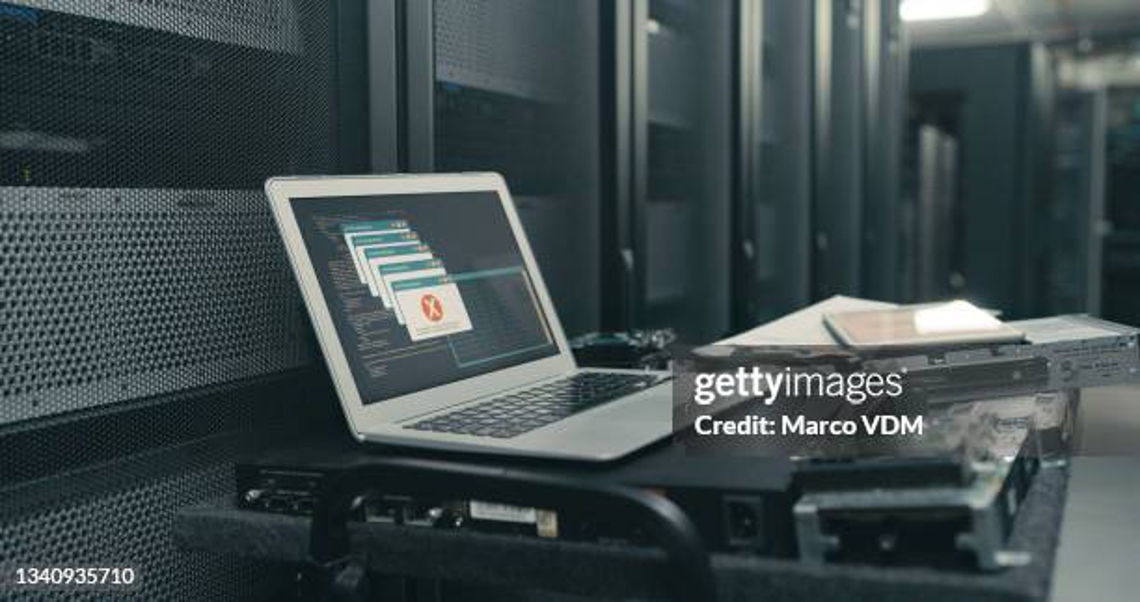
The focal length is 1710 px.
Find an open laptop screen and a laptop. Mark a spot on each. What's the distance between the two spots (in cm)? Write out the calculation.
Open laptop screen: at (423, 287), depth ≈ 147.2 cm
Laptop: at (451, 323), depth ≈ 148.9 cm
Gap in the image plane ≈ 3.8 cm
Depth gap = 148.9 - 147.2 = 1.7 cm
Total distance = √(gap in the image plane² + depth gap²) = √(3.8² + 1.7²) = 4.2 cm
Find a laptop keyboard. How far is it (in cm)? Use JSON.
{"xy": [537, 405], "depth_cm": 142.1}
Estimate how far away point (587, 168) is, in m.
2.11
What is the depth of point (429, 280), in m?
1.49
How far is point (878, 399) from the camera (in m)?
1.36
